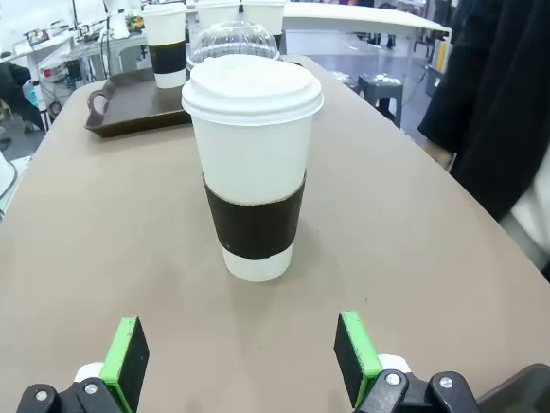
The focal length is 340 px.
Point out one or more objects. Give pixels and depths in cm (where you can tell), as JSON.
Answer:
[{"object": "dark brown plastic tray", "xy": [541, 397], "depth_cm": 17.0}, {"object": "black sleeve", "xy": [255, 228], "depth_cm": 24.0}, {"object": "clear dome-lidded plastic cup", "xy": [234, 39]}]

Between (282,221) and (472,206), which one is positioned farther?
(472,206)

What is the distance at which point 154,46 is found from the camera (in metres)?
0.578

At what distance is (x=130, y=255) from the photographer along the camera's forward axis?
12.14 inches

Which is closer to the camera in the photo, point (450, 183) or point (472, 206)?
point (472, 206)

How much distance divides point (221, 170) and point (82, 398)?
0.160 meters

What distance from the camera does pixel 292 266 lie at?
0.988 ft

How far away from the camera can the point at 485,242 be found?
32.1 centimetres

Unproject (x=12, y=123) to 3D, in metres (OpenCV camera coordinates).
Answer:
(-2.748, -0.891, 2.780)

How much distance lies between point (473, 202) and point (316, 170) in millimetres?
202

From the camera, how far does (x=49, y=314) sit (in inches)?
9.82

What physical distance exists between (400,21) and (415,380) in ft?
6.926

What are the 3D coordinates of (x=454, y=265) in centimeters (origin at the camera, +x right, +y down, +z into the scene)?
(17.4, 5.6, 29.8)

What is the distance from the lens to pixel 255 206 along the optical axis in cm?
22.6

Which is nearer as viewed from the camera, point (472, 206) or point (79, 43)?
point (472, 206)

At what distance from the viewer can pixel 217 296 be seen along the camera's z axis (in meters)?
0.275

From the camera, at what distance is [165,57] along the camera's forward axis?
0.590m

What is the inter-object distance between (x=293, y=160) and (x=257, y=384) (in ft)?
0.504
